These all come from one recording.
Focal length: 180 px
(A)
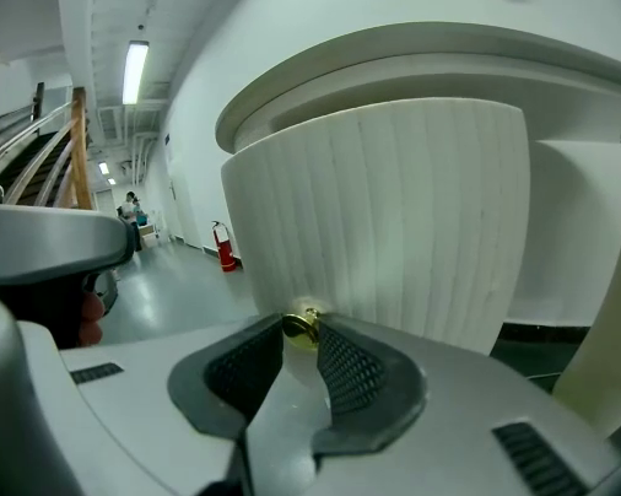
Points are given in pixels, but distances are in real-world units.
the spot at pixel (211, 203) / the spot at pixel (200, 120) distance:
0.84 metres.
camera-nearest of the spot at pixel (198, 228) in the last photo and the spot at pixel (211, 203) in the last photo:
The spot at pixel (211, 203) in the last photo.
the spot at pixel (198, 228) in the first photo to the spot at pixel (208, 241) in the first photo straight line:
0.32 metres.
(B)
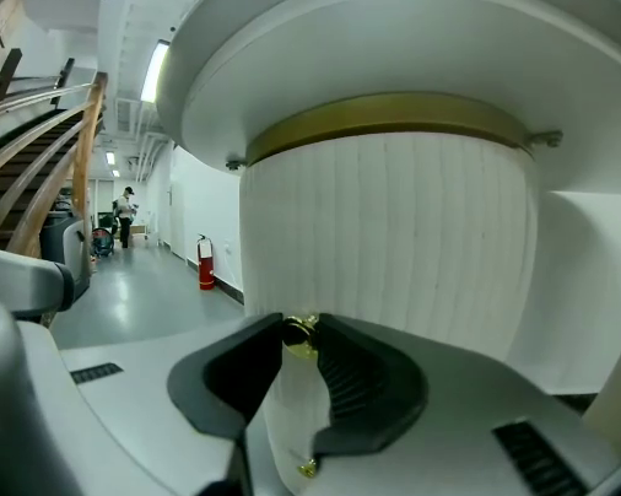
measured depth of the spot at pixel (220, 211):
1.40 metres.
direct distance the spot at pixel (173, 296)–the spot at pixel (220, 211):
0.88 metres.
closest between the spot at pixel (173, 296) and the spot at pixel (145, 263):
The spot at pixel (173, 296).
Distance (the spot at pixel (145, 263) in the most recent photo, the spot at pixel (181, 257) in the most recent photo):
0.56 metres.
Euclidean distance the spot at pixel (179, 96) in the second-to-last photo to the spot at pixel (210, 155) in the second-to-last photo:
1.27 metres.
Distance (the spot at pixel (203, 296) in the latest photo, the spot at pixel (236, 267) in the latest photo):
0.52 metres.
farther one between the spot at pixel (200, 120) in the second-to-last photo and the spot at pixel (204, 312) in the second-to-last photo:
The spot at pixel (200, 120) in the second-to-last photo.
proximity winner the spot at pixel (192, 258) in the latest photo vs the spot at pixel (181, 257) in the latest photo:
The spot at pixel (192, 258) in the latest photo.
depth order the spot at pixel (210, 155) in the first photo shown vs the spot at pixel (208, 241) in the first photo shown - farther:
The spot at pixel (208, 241) in the first photo shown.
